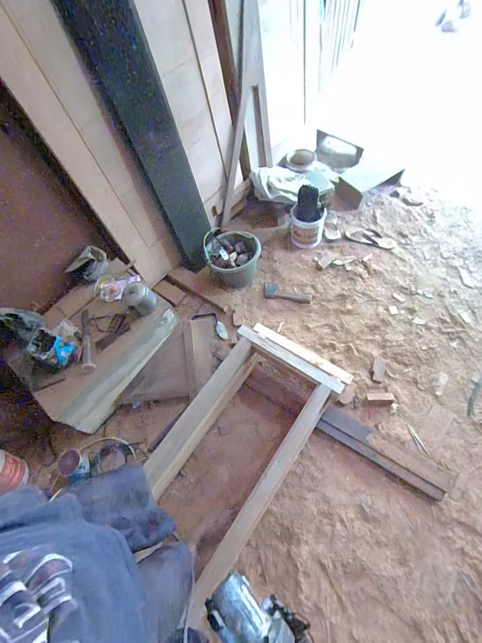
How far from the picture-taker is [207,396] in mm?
1307

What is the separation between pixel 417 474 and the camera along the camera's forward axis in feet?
4.056

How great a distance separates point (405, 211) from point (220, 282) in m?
1.385

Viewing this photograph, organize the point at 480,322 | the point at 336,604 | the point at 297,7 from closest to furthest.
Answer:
the point at 336,604 → the point at 480,322 → the point at 297,7

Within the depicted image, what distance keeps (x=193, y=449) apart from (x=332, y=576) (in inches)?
26.08

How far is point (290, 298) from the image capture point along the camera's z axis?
1744 mm

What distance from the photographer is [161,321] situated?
55.07 inches

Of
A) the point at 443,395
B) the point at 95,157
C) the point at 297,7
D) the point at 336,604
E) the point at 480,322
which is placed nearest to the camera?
the point at 336,604

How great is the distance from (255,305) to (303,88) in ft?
5.357

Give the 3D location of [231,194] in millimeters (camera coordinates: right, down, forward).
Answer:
(-63, -825, 2023)

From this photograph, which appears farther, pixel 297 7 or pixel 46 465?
pixel 297 7

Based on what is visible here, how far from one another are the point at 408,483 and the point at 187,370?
1046mm

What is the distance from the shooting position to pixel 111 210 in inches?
57.57

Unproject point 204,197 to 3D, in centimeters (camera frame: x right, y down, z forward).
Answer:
(-22.8, -76.9, 193.2)

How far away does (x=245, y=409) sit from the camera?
1.430 metres

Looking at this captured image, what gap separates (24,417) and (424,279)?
2.080 meters

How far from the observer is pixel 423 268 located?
1.811 m

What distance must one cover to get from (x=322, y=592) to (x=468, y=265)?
1.792 meters

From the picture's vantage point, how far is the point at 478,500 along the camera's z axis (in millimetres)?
1197

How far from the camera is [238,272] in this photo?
1732 millimetres

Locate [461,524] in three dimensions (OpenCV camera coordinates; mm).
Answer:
(823, 755, 1161)

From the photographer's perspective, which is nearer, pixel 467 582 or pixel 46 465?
pixel 467 582

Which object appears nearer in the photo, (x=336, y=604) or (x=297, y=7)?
(x=336, y=604)
